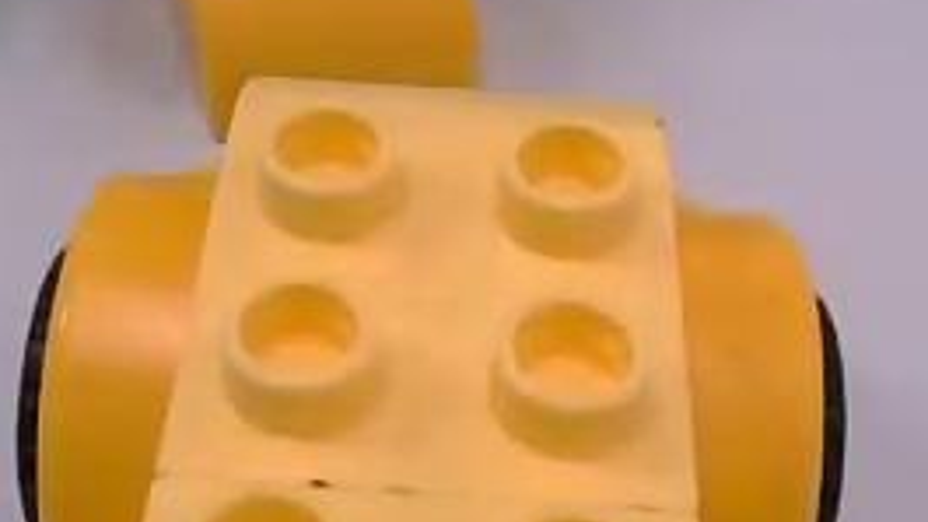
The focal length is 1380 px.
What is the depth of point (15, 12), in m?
0.17
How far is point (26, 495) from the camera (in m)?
0.11
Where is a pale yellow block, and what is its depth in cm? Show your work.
Location: (439, 271)
Endpoints: (200, 273), (679, 310)
Apparent size = sqrt((679 - 200)^2 + (310 - 273)^2) = 480 px
True size ≈ 3.0 cm
Distance = focal length * true size / apparent size = 1380 * 3.0 / 480 = 8.6 cm
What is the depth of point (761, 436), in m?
0.09
